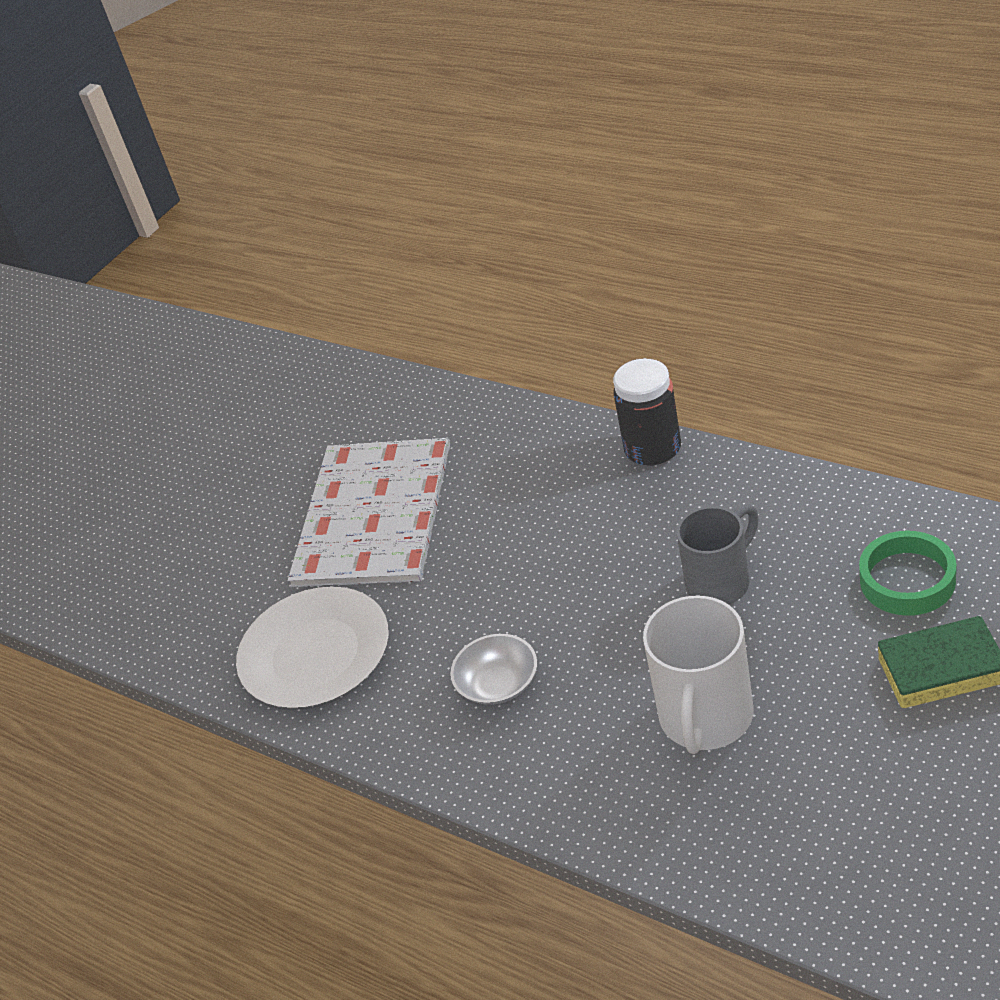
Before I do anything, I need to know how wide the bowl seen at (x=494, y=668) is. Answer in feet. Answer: To fit around the bowl seen at (x=494, y=668), the fingers should spread 0.3 ft.
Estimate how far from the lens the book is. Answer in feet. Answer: By my estimate, the book is 5.6 ft from the camera.
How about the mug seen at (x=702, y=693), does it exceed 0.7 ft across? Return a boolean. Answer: false
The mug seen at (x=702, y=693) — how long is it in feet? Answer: The maximum extent of the mug seen at (x=702, y=693) is roughly 0.5 ft.
